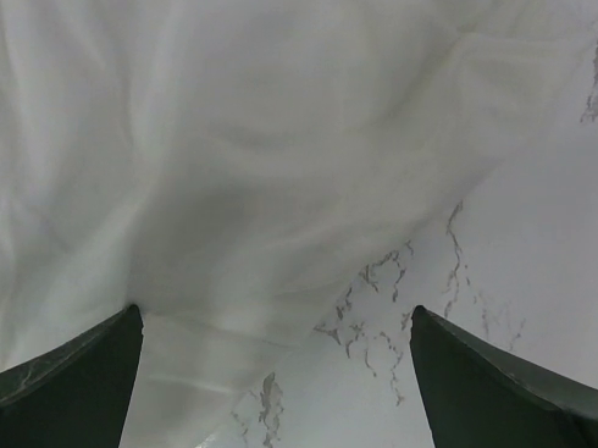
### Sideways, where's the white cloth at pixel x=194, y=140 compared to the fingertips, in cm? Count left as positive.
+2.2

### Compute the distance along the gripper's forward axis from the finger tips to the white cloth. Measure in cm.
3.2

